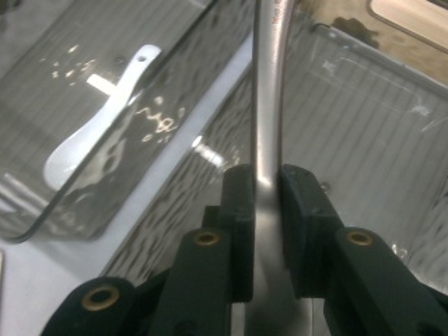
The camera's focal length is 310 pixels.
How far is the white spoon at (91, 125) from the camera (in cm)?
23.2
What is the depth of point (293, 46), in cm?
25.6
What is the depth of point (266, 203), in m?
0.087
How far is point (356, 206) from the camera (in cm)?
22.4
